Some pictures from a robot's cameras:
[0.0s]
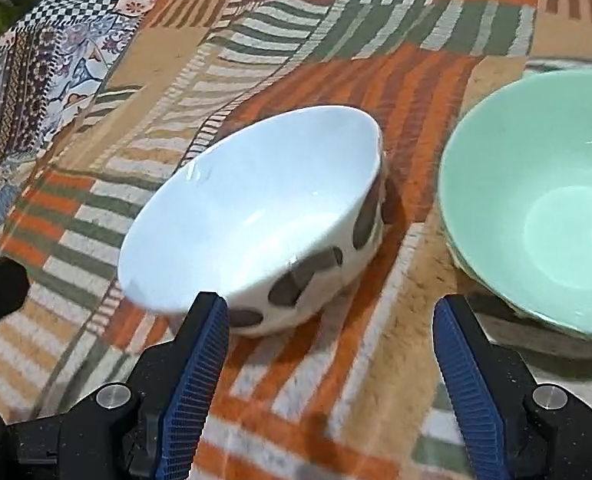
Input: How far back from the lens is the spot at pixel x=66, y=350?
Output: 27.9 centimetres, roughly.
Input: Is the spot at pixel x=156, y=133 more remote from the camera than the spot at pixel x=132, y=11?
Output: no
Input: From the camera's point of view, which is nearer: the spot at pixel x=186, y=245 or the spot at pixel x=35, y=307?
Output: The spot at pixel x=186, y=245 is in front.
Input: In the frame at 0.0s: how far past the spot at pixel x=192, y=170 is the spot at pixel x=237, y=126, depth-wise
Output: The spot at pixel x=237, y=126 is farther by 5.9 centimetres.
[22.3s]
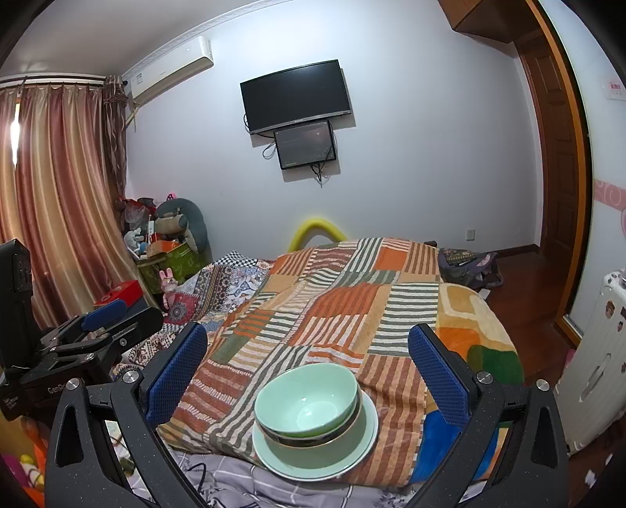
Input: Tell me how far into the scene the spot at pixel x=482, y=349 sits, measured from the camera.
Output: Around 34.7 centimetres.
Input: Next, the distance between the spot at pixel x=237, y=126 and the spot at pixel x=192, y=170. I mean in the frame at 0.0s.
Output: My estimate is 7.5 centimetres.
